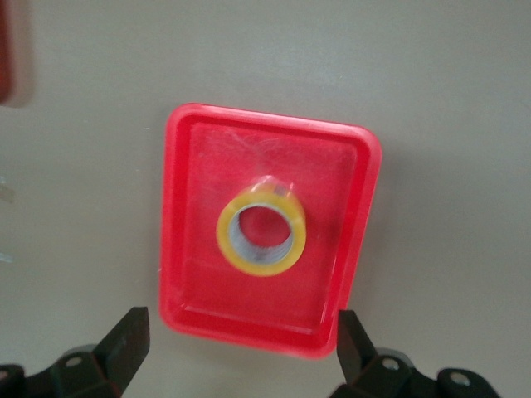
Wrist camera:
distance from fingertips to the plain red tray at pixel column 220, row 148?
[A] 29.5 centimeters [B] 63.5 centimeters
-> [A] 29.5 centimeters
How far off is the tape at pixel column 255, row 260 from whoever took this picture?
[A] 4.4 centimeters [B] 19.8 centimeters [C] 9.3 centimeters [D] 41.8 centimeters
-> [D] 41.8 centimeters
